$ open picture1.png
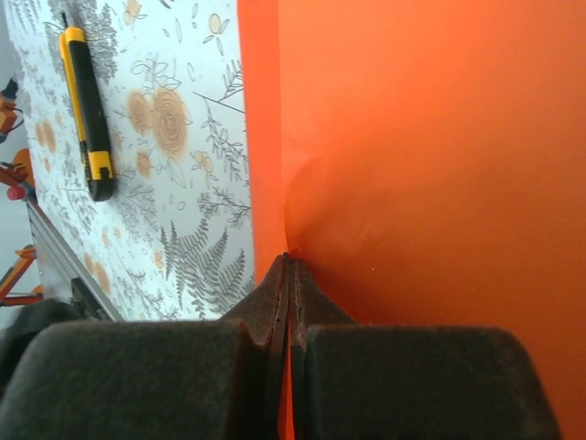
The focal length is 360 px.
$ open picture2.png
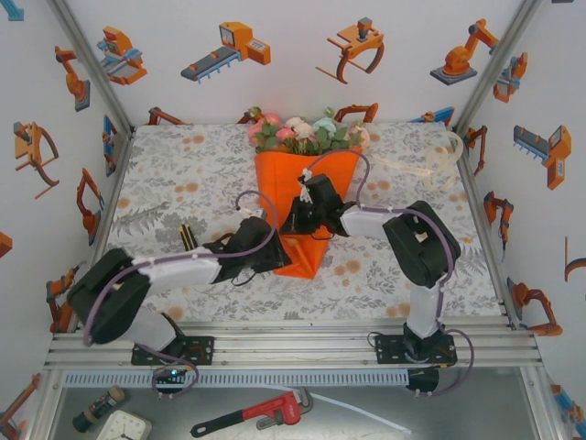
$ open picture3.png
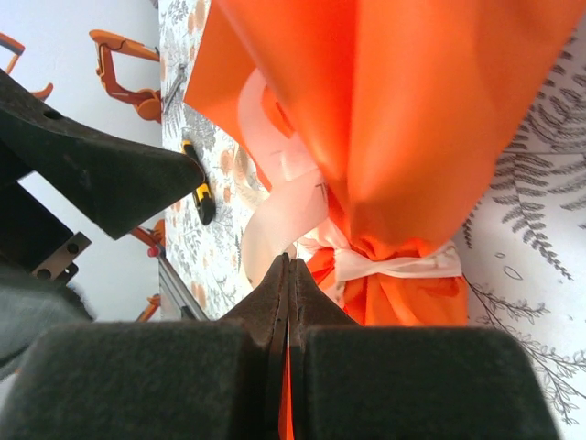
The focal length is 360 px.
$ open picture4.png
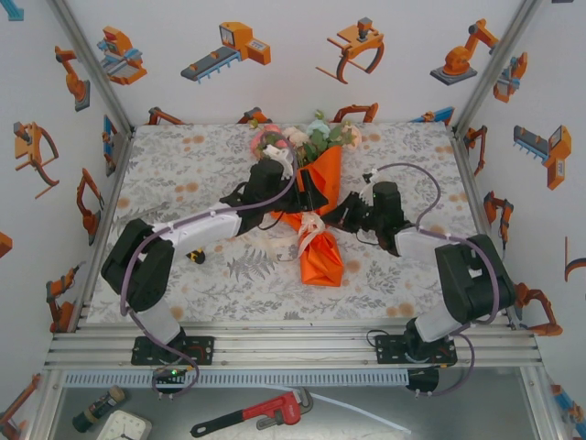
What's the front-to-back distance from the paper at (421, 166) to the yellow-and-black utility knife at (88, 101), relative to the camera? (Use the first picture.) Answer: 167 millimetres, approximately.
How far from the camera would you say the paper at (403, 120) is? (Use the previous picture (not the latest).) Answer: Roughly 119 millimetres.
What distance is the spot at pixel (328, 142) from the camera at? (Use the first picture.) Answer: The spot at pixel (328, 142) sits about 153 millimetres away.
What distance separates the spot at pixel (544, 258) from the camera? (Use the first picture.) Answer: Close to 112 millimetres.
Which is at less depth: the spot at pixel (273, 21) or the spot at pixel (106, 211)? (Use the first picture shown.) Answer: The spot at pixel (273, 21) is in front.
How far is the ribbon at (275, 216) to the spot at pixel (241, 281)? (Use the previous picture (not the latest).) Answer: About 284 millimetres, straight-line.
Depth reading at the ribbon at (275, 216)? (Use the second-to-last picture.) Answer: The camera is 163 millimetres from the ribbon at (275, 216).
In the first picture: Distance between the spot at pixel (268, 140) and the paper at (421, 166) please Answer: Looks like 80 millimetres.
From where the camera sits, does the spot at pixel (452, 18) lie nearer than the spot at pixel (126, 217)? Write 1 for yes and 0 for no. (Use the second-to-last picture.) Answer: 1
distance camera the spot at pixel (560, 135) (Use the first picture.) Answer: The spot at pixel (560, 135) sits about 102 millimetres away.
